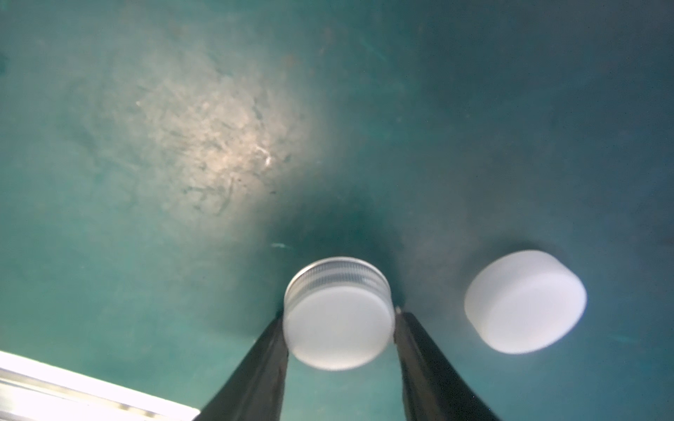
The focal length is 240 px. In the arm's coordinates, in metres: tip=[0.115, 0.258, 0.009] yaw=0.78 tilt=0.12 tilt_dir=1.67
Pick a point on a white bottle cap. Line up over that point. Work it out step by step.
White bottle cap: pixel (337, 316)
Where the gripper would land: (338, 331)
Offset right in the picture ~ -0.002 m
Offset up in the picture ~ 0.018 m
Picture right, in the arm's axes = (cos(yaw), sin(yaw)) = (cos(0.78), sin(0.78)) = (0.711, 0.703)
Picture up, in the arm's axes = (-sin(yaw), cos(yaw)) = (-0.703, 0.711)
Move = offset right * picture right + offset up * picture up = -0.002 * (0.711, 0.703) + 0.018 * (-0.703, 0.711) = (-0.014, 0.011) m
Target = tip + move = (0.115, 0.258) + (-0.014, 0.011) = (0.101, 0.269) m
Length of the move = sqrt((-0.014)**2 + 0.011**2) = 0.018 m
Already lined up (within 0.02 m)? 0.018 < 0.02, so yes
